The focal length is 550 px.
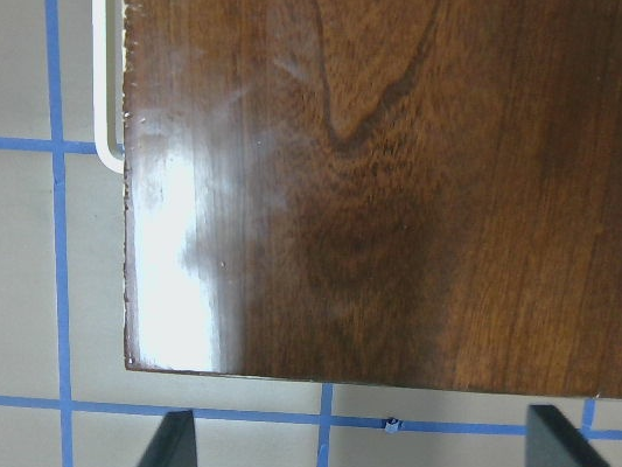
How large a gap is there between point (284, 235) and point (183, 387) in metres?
0.324

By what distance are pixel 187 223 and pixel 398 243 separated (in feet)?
0.317

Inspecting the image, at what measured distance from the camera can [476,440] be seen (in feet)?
1.735

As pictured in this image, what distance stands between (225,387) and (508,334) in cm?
32.7

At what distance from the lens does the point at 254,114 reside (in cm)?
23.8

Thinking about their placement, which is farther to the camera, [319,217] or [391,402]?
[391,402]

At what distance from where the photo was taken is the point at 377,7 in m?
0.228

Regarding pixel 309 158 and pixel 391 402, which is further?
pixel 391 402

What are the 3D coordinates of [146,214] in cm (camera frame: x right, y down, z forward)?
(-7.5, -0.9, 24.9)

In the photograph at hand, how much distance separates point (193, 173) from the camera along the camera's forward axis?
0.244 meters

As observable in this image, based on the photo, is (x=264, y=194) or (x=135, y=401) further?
(x=135, y=401)

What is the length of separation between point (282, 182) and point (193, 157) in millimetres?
41

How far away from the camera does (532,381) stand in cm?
26.4

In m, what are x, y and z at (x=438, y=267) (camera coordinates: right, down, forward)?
(0.059, 0.016, 0.251)

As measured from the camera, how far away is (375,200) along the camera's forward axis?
0.804 feet

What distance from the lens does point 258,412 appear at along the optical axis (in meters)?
0.524

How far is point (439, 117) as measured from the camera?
23.7 cm

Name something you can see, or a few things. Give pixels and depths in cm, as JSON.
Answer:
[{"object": "white handle", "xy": [105, 83], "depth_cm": 29.3}]
